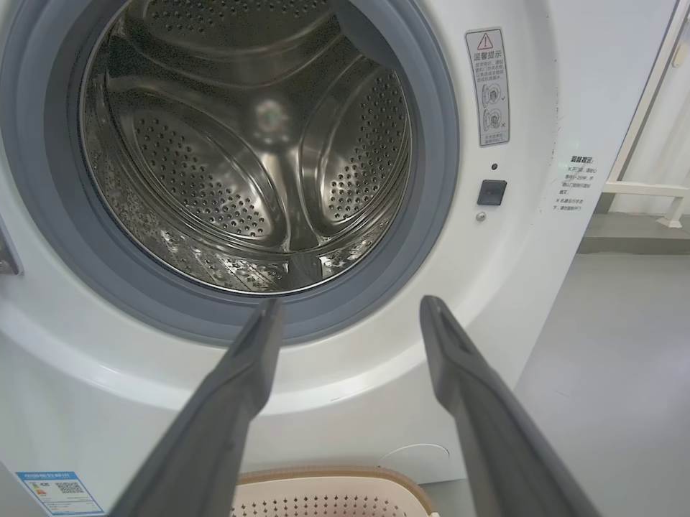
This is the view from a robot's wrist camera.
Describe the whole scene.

A front-loading washing machine fills most of the view, with its round opening showing an empty metal drum. Two gripper fingers reach in from the bottom, above the rim of a basket with small holes. To the right there is a plain grey floor and part of a white railing.

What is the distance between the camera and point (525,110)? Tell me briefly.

It's about 0.255 meters away.

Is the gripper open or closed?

It's open.

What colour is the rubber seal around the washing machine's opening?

Grey.

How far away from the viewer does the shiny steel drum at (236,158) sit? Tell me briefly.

Around 0.528 meters.

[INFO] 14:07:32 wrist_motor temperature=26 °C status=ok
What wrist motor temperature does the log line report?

26 °C.

